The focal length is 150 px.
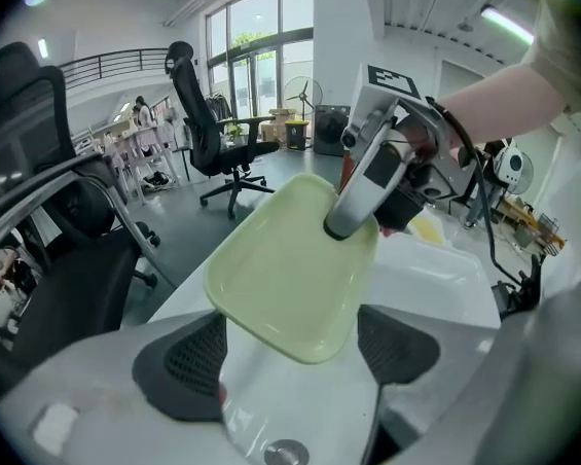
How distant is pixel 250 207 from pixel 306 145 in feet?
7.320

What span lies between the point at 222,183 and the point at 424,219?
203.6 cm

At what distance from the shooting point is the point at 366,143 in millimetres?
143

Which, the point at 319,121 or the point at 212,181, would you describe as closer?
the point at 212,181

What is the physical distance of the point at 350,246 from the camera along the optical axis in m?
0.123

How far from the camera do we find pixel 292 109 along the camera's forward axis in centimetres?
265.3

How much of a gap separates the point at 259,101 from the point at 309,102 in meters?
1.565

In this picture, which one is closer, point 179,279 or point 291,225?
point 291,225

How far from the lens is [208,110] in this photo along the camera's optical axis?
626 millimetres

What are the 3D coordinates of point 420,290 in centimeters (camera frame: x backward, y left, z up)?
(-18.1, -18.9, -8.6)

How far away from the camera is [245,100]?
10.405 ft

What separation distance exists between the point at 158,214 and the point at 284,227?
1536mm

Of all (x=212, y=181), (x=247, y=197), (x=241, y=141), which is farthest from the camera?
(x=212, y=181)

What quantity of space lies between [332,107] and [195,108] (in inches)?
84.47

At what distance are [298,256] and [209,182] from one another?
1.853 m

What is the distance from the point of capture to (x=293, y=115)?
2719 millimetres

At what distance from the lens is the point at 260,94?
2.974 m

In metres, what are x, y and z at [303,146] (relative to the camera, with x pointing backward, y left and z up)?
(-2.584, -0.245, 1.563)

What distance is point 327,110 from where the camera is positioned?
1.984 metres

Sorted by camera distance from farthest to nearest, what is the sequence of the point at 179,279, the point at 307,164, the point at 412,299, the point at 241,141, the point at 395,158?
the point at 307,164 → the point at 241,141 → the point at 179,279 → the point at 412,299 → the point at 395,158

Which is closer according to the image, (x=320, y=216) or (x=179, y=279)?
(x=320, y=216)

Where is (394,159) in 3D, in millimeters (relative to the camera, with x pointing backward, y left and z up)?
(-107, -87, 60)

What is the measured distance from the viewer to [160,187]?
1518mm
